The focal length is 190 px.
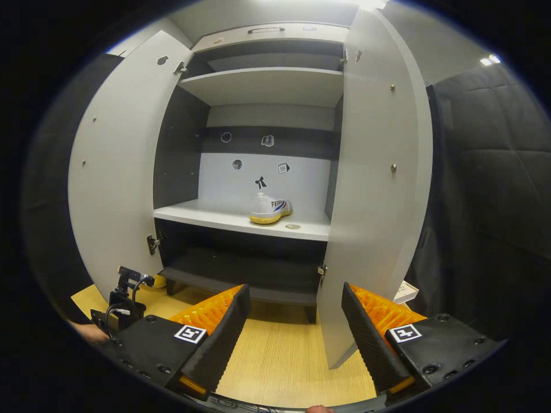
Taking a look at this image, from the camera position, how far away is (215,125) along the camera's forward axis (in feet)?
2.008

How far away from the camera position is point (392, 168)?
0.460 ft

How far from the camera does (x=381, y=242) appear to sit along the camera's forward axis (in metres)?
0.150

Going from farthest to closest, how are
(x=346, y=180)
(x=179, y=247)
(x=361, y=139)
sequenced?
(x=179, y=247) → (x=346, y=180) → (x=361, y=139)

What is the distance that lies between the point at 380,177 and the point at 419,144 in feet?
0.229

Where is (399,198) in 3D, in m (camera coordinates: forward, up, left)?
(0.127, 0.008, -0.103)

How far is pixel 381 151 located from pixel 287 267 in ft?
1.617

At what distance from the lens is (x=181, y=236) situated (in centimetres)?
56.7

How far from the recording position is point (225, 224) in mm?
417

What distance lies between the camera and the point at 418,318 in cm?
6.3

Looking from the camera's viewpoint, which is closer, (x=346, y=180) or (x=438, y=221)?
(x=346, y=180)

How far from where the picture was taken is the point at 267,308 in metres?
0.481

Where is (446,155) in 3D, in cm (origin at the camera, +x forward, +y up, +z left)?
(59.2, 31.2, -85.7)

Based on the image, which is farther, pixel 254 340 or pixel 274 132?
pixel 274 132

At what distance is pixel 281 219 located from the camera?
1.631 feet

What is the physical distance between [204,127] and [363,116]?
1.931 feet

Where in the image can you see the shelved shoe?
(270, 209)

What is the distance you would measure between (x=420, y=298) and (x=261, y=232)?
1.000m
